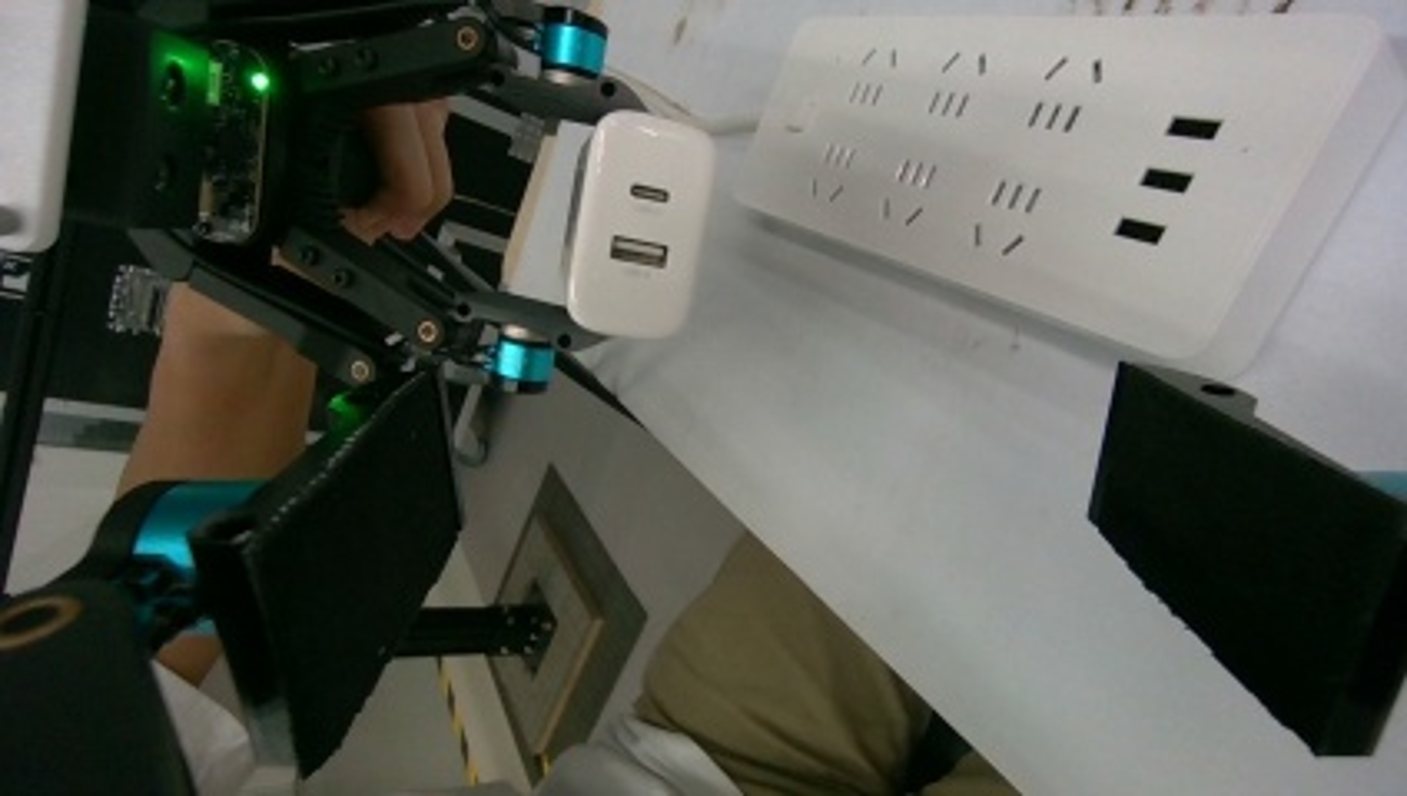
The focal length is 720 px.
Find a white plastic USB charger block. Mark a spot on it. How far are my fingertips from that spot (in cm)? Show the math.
Where the fingertips would meet: at (759, 439), depth ≈ 11.2 cm
White plastic USB charger block: at (642, 194), depth ≈ 15.3 cm
Ahead = object depth − fingertip depth = 15.3 − 11.2 = 4.1 cm
Right of the fingertips ≈ -2.2 cm
Down from the fingertips ≈ -5.0 cm
Straight-line distance = √(ahead² + right² + down²) = √(4.1² + (-2.2)² + (-5.0)²) = 6.8 cm
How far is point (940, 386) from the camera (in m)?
0.262
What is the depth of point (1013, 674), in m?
0.223
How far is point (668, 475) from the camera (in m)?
1.572
